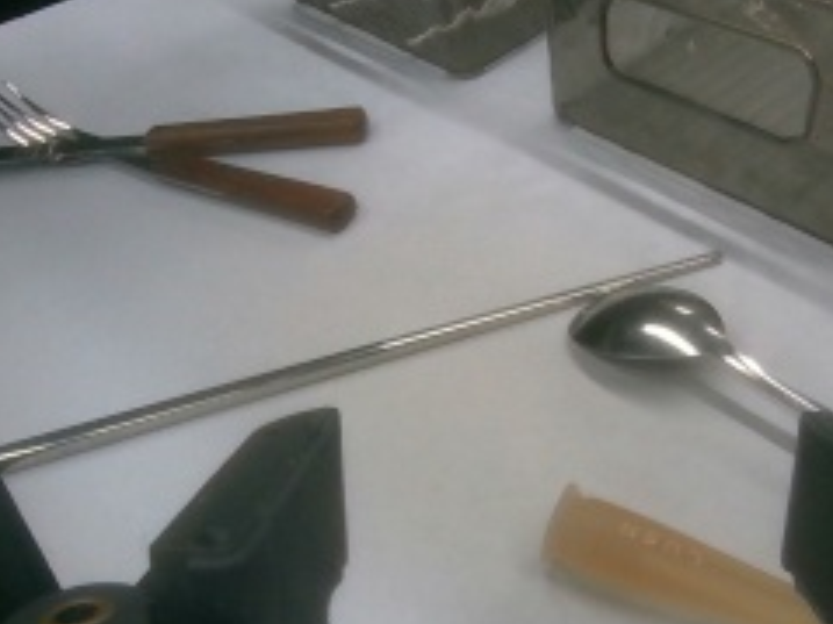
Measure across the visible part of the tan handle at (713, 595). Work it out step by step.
Real size ≈ 1.6 cm
Opposite edges: (702, 622), (730, 558)
Size in pixels = √((730 − 702)² + (622 − 558)²) = 70 px
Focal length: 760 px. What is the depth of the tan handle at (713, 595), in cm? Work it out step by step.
Distance = focal length × real size ÷ size in pixels = 760 × 1.6 ÷ 70 = 17.4 cm
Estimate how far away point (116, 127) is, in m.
0.356
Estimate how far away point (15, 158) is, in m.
0.341
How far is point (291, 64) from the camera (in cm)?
37.7
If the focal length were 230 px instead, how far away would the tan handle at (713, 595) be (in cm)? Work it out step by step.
Distance = focal length × real size ÷ size in pixels = 230 × 1.6 ÷ 70 = 5.3 cm
